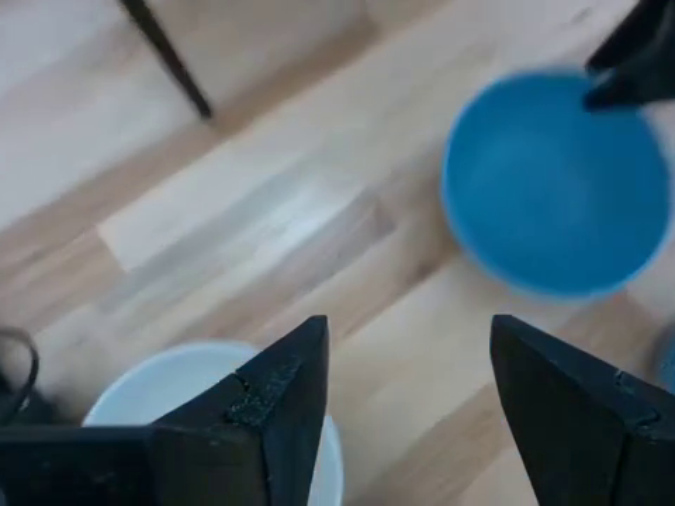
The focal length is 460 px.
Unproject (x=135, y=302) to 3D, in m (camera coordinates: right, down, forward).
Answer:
(-0.148, 0.037, 0.345)

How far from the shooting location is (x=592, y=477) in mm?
64

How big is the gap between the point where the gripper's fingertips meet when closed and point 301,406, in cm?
3.9

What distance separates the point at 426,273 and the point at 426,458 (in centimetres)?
13.7

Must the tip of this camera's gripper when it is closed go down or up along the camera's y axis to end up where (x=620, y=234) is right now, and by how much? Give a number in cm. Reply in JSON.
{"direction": "up", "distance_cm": 3.3}

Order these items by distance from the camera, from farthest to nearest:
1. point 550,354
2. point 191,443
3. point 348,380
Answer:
point 348,380 > point 550,354 > point 191,443

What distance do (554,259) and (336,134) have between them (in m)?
0.19

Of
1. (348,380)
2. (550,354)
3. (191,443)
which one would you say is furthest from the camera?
(348,380)

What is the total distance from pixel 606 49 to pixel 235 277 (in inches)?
12.12

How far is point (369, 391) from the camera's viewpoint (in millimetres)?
335

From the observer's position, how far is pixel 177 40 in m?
0.37

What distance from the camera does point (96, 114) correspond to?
365 millimetres

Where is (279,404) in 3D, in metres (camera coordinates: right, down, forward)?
(-0.008, 0.022, 0.066)

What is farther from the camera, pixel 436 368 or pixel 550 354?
pixel 436 368

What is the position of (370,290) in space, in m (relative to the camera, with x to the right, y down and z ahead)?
(0.026, 0.028, 0.345)

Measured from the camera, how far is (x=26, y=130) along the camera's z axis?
1.192 feet

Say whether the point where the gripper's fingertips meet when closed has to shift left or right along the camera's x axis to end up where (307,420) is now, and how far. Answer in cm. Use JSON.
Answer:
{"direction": "left", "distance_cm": 2.3}

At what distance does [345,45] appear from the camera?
1.222 ft

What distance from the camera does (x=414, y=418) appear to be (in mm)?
333

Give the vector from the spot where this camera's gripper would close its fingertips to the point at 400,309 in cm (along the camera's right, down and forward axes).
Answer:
(3.0, 2.3, 23.5)

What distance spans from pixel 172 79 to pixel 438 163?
22.0 centimetres

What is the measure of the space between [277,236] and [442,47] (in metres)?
0.21

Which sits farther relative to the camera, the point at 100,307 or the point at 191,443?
the point at 100,307

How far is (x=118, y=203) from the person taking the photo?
35.5cm

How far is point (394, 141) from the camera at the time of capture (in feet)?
1.18

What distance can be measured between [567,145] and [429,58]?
0.13 metres

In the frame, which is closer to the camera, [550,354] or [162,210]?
[550,354]
